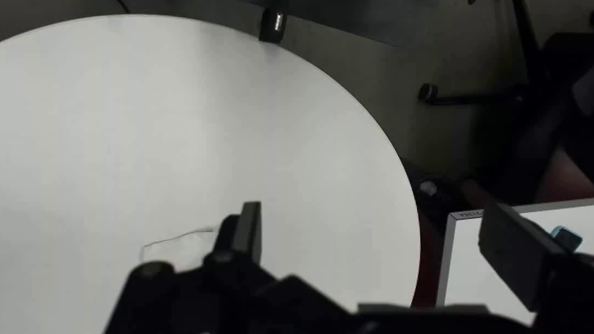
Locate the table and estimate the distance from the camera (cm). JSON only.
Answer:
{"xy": [135, 127], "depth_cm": 57.9}

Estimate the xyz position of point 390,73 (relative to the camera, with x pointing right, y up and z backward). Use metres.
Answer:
(0.358, 0.356, -1.538)

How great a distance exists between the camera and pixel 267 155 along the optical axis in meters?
0.62

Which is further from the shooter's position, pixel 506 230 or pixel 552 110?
pixel 552 110

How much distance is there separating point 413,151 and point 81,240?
1.33 m

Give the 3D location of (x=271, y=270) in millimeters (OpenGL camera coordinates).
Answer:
(-44, -181, -693)

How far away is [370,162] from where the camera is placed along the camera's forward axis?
0.65 m

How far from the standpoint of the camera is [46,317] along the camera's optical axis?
2.174ft

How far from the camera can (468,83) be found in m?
1.60

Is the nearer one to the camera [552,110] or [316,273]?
[316,273]

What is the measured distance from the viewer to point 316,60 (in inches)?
57.95

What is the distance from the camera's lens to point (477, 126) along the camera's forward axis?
65.73 inches

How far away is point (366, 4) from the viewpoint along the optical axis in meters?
0.63

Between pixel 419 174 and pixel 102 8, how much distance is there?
1.28 metres

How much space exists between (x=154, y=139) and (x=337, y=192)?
0.968 ft

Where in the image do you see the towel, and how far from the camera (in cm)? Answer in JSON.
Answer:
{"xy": [177, 251], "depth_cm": 65.6}

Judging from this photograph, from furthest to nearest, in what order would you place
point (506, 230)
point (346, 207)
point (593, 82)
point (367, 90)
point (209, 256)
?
point (367, 90), point (593, 82), point (346, 207), point (506, 230), point (209, 256)

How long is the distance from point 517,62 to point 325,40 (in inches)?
31.28

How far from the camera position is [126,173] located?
1.969 ft
